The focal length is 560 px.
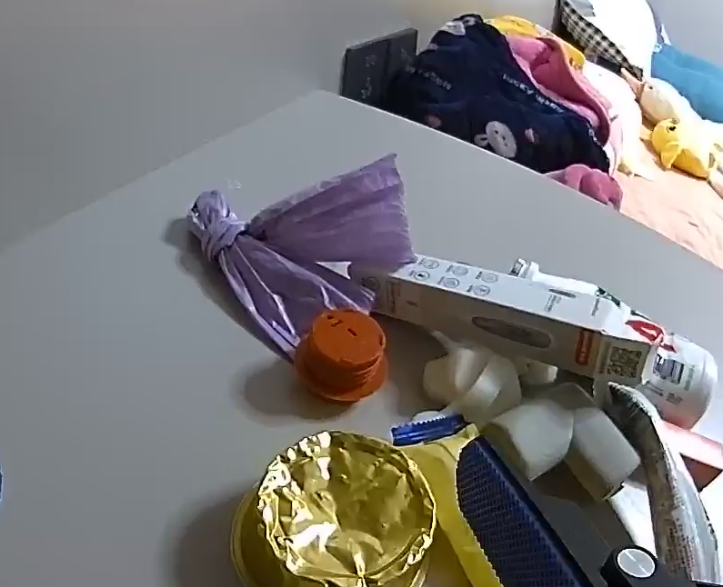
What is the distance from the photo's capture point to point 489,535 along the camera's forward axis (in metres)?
0.101

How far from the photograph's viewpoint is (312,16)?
485 millimetres

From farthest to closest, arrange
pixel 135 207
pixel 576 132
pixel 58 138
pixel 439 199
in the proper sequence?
1. pixel 576 132
2. pixel 439 199
3. pixel 135 207
4. pixel 58 138

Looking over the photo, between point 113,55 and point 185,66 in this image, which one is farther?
point 185,66

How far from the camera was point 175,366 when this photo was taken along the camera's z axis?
26.4 centimetres

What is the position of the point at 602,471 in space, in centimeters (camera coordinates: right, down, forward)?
(11.1, 7.6, 22.6)

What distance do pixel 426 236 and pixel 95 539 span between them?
0.280 metres

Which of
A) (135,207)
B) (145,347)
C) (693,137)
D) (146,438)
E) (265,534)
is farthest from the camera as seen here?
(693,137)

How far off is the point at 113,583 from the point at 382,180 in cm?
23.4

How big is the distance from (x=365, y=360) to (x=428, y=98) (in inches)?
18.50

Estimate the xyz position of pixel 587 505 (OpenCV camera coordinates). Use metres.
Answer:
(0.114, 0.099, 0.244)

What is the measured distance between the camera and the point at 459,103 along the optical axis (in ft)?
2.044

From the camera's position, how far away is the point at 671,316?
369 millimetres

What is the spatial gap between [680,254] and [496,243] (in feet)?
0.629

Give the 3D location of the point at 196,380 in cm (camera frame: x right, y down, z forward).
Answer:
(-7.9, 4.2, 26.1)

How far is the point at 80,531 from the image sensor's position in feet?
0.626

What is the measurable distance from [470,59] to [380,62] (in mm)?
110

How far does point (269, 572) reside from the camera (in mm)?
178

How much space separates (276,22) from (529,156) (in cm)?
32.0

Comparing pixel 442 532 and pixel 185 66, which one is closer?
pixel 442 532

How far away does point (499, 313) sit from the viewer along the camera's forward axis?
10.62 inches

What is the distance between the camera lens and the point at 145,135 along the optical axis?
1.219 feet

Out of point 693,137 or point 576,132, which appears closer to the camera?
point 576,132
